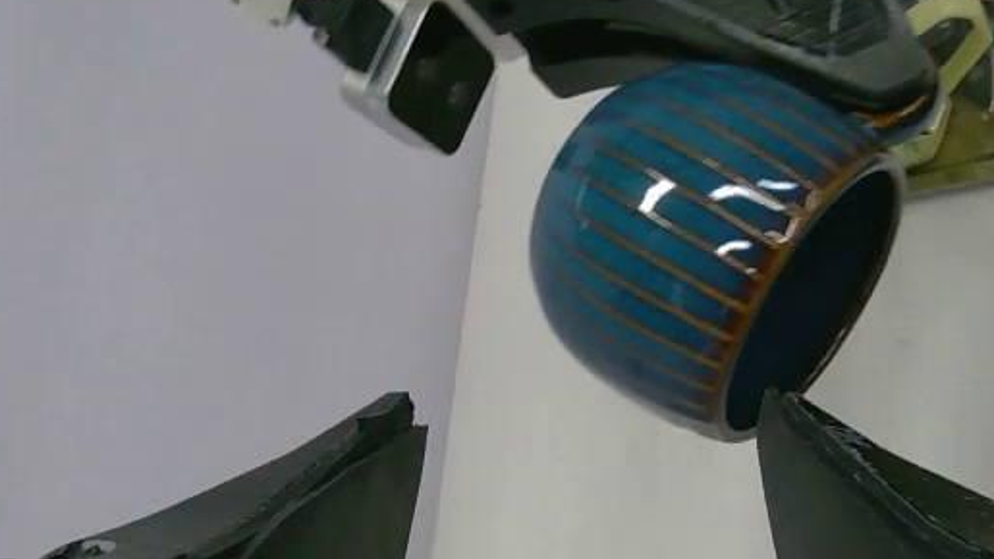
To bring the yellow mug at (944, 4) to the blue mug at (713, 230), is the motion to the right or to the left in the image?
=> Left.
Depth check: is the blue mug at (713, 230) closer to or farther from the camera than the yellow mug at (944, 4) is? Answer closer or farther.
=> Closer.
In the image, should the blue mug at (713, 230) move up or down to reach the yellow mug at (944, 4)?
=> Up.
